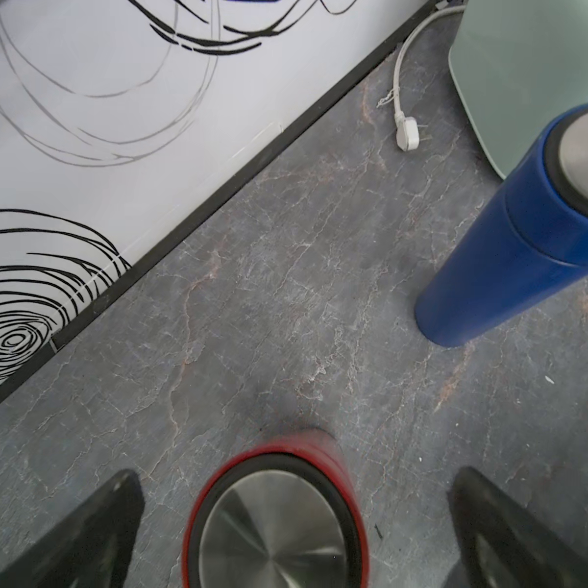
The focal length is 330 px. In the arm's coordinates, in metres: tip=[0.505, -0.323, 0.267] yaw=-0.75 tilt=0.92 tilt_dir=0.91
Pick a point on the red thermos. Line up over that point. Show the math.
Red thermos: at (275, 534)
Spot straight below the gripper: (302, 480)
Error right in the image ≈ -0.009 m
Error up in the image ≈ -0.015 m
Image right, in the arm's axes = (cos(yaw), sin(yaw)) = (cos(-0.75), sin(-0.75)) = (0.732, -0.682)
Image up, in the arm's axes = (-sin(yaw), cos(yaw)) = (0.682, 0.732)
Move = error right × image right + error up × image up = -0.009 × (0.732, -0.682) + (-0.015) × (0.682, 0.732) = (-0.017, -0.005) m
Target = tip + move = (0.505, -0.323) + (-0.017, -0.005) = (0.488, -0.328) m
Distance to move = √((-0.017)² + (-0.005)²) = 0.018 m
Lined up to begin with (within 0.02 m)? 0.018 < 0.02, so yes
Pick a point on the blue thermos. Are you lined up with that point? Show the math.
Blue thermos: at (539, 244)
Spot straight below the gripper: (302, 480)
Error right in the image ≈ 0.113 m
Error up in the image ≈ 0.093 m
Image right, in the arm's axes = (cos(yaw), sin(yaw)) = (cos(-0.75), sin(-0.75)) = (0.732, -0.682)
Image up, in the arm's axes = (-sin(yaw), cos(yaw)) = (0.682, 0.732)
Move = error right × image right + error up × image up = 0.113 × (0.732, -0.682) + 0.093 × (0.682, 0.732) = (0.146, -0.009) m
Target = tip + move = (0.505, -0.323) + (0.146, -0.009) = (0.651, -0.332) m
Distance to move = √(0.146² + (-0.009)²) = 0.146 m
Lined up (within 0.02 m)? 0.146 ≥ 0.02, so no
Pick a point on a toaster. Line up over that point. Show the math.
Toaster: at (566, 66)
Spot straight below the gripper: (302, 480)
Error right in the image ≈ 0.210 m
Error up in the image ≈ 0.276 m
Image right, in the arm's axes = (cos(yaw), sin(yaw)) = (cos(-0.75), sin(-0.75)) = (0.732, -0.682)
Image up, in the arm's axes = (-sin(yaw), cos(yaw)) = (0.682, 0.732)
Move = error right × image right + error up × image up = 0.210 × (0.732, -0.682) + 0.276 × (0.682, 0.732) = (0.342, 0.059) m
Target = tip + move = (0.505, -0.323) + (0.342, 0.059) = (0.847, -0.264) m
Distance to move = √(0.342² + 0.059²) = 0.347 m
Lined up to begin with (within 0.02 m)? 0.347 ≥ 0.02, so no
